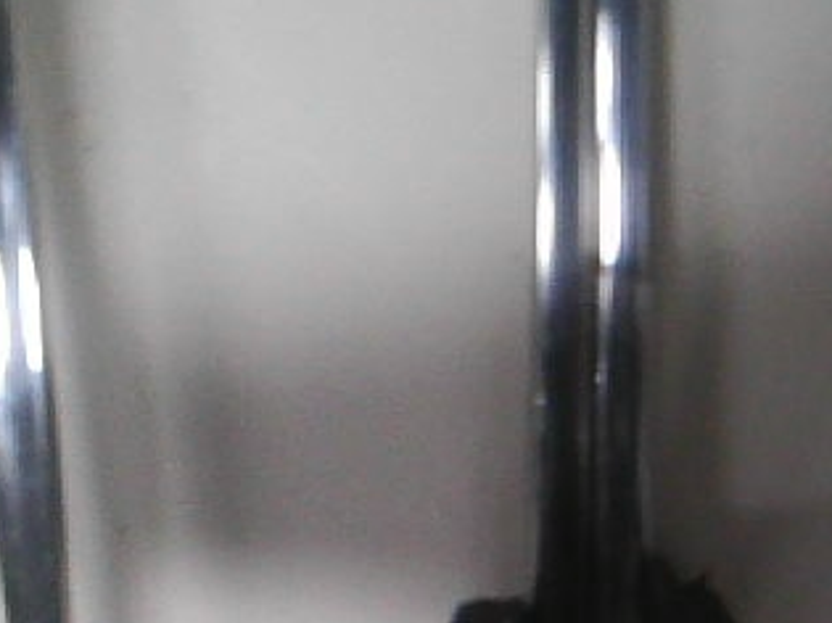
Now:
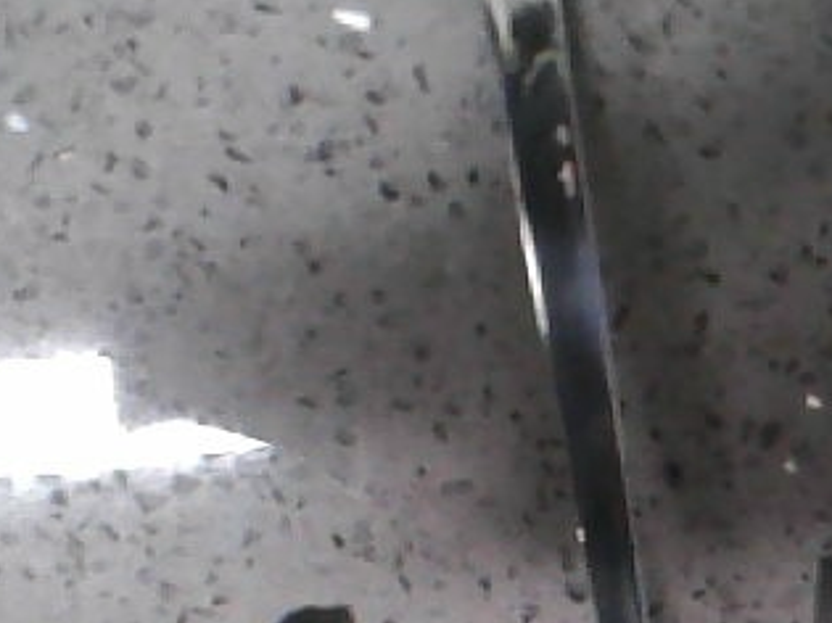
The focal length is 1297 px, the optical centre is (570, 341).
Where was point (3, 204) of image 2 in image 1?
out of view
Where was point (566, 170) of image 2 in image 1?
out of view
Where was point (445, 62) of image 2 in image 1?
out of view
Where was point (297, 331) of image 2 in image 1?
out of view
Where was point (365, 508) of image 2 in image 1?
out of view
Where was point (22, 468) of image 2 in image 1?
out of view
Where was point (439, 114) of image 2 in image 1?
out of view
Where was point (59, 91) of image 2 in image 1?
out of view
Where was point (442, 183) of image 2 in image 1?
out of view
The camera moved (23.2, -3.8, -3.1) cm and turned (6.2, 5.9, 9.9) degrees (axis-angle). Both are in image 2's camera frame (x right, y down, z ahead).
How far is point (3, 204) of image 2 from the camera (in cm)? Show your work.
In image 1: out of view, so can't triangulate
Depth by eye ≈ 14.6 cm
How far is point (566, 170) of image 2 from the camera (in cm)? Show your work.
In image 1: out of view, so can't triangulate
Depth by eye ≈ 14.8 cm
